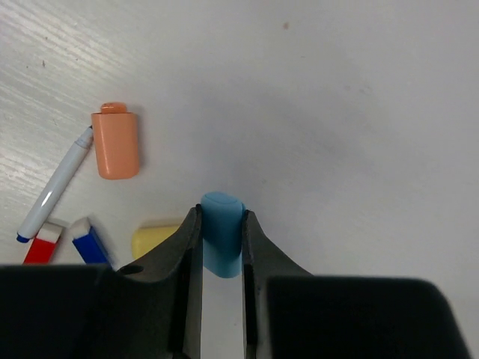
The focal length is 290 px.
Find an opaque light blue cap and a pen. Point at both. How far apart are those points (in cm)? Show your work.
Opaque light blue cap: pixel (223, 211), depth ~ 13.7 cm
Pen: pixel (49, 197), depth ~ 17.9 cm
Offset across the image ~ 11.0 cm
Depth offset = 17.9 - 13.7 = 4.2 cm
Distance = sqrt(offset across the image**2 + depth offset**2) = sqrt(11.0**2 + 4.2**2) = 11.8 cm
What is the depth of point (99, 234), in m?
0.199
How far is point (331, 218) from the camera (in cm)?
25.9
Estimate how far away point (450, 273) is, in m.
0.340
